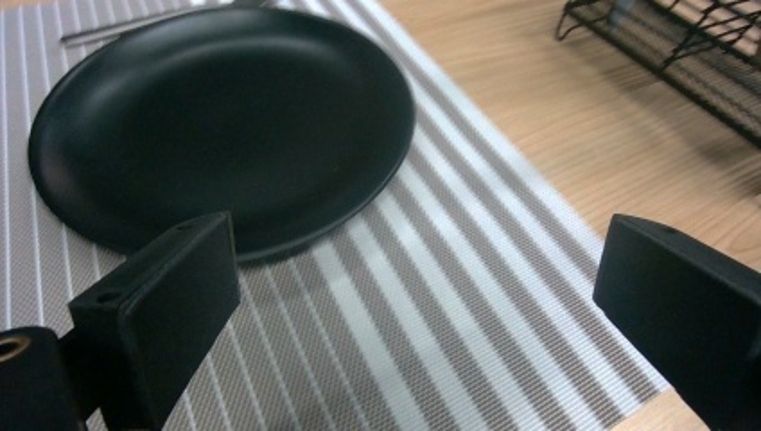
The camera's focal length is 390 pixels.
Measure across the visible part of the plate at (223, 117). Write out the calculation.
Actual span ≈ 20.9 cm
Edge pixels: (36, 117), (408, 147)
Span in the image = √((408 - 36)² + (147 - 117)²) = 373 px
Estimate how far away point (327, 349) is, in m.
0.182
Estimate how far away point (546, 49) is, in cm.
32.6
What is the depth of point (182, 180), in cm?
22.2
